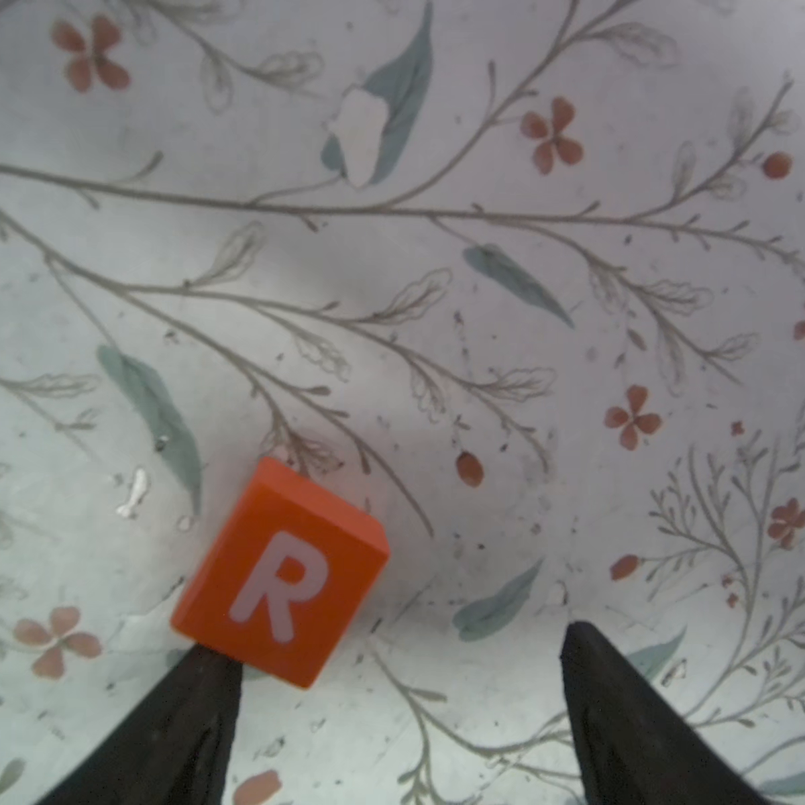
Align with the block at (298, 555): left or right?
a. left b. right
a
